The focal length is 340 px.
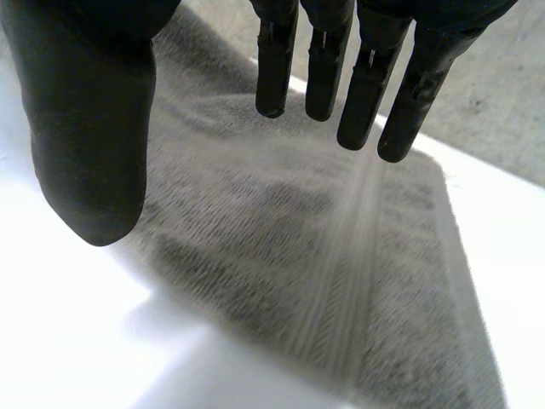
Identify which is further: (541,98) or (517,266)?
(541,98)

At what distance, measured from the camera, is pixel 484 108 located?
52.5 centimetres

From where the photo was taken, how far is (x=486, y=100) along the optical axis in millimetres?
521

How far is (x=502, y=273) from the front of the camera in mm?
327

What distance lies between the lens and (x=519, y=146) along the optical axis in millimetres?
515

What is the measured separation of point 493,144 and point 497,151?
1.3 cm

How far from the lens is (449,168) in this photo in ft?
1.577

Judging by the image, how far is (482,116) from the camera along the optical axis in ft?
1.740

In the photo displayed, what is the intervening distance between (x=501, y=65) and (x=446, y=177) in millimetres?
206

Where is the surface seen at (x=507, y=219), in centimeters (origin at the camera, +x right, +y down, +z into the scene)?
(29.0, 2.2, 40.6)

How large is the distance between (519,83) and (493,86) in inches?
1.28

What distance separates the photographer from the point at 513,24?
0.476 metres

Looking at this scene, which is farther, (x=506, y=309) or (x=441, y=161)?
(x=441, y=161)

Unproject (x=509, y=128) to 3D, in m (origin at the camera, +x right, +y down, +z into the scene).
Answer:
(0.372, -0.114, 0.515)

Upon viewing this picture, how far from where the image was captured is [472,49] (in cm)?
51.1

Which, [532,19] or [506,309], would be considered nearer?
[506,309]

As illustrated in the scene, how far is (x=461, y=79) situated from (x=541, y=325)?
394mm

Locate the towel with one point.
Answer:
(281, 247)
